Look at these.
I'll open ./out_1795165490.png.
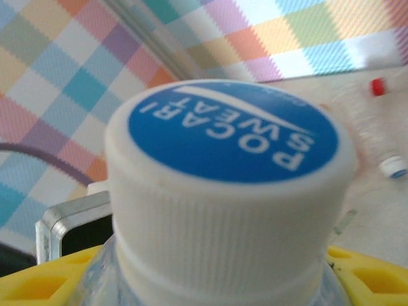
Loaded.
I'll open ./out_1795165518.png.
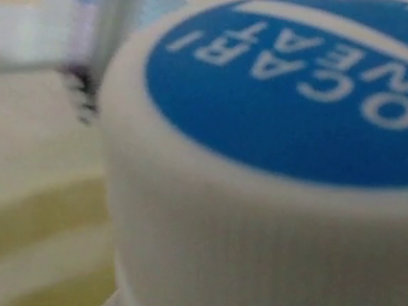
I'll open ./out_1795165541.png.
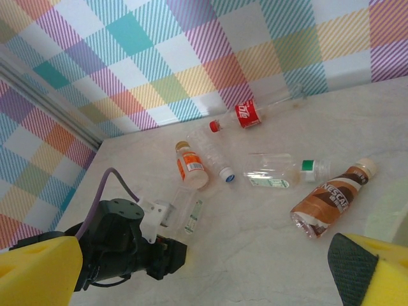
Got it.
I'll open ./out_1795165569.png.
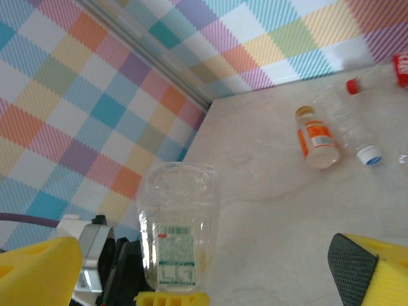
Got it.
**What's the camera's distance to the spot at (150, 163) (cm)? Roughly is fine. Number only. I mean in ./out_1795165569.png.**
90

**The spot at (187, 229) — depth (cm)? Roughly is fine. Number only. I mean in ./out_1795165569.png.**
17

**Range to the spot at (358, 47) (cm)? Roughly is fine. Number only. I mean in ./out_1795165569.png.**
51

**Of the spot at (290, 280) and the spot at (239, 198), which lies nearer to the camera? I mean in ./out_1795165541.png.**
spot at (290, 280)

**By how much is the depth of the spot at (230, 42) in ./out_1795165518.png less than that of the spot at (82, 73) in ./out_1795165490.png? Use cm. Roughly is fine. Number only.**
68

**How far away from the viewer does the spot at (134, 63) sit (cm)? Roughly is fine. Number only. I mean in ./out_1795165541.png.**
67

